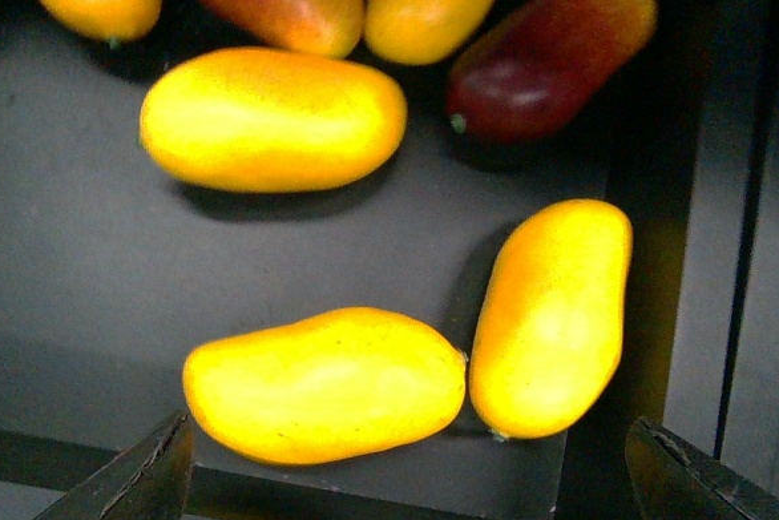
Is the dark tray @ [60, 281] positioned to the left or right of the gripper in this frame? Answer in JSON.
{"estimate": "left"}
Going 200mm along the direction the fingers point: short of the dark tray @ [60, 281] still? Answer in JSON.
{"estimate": false}
